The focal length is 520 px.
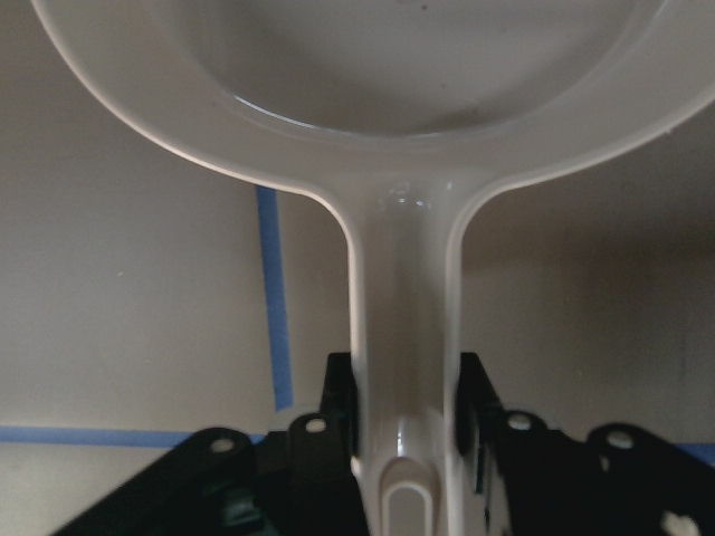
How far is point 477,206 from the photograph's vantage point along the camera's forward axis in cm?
14.5

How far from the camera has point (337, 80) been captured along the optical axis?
0.192m

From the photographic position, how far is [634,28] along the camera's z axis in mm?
174

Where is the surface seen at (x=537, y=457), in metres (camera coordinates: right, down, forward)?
(0.032, 0.036, 0.098)

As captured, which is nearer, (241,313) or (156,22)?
(156,22)

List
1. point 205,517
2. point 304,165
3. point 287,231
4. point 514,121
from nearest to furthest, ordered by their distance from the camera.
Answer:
1. point 205,517
2. point 304,165
3. point 514,121
4. point 287,231

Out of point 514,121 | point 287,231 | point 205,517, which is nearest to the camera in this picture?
point 205,517

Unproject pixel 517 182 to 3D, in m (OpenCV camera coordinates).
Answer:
(0.042, -0.023, 0.144)

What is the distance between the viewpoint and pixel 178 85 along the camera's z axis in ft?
0.558

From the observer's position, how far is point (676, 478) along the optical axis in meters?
0.093

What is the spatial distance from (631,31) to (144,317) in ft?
0.810

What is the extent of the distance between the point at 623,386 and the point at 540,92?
0.143m

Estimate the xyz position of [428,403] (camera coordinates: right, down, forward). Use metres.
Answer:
(0.017, 0.039, 0.148)

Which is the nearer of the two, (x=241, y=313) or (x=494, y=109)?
(x=494, y=109)

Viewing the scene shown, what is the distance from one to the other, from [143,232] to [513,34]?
0.191m

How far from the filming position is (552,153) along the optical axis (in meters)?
0.149

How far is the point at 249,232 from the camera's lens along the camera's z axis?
252mm

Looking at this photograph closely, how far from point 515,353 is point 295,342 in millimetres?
106

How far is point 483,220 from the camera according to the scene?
23.6 centimetres

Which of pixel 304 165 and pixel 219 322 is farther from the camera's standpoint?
pixel 219 322

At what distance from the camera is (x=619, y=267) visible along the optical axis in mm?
232

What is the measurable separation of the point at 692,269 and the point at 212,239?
21.9 cm

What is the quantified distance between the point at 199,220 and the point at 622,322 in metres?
0.204
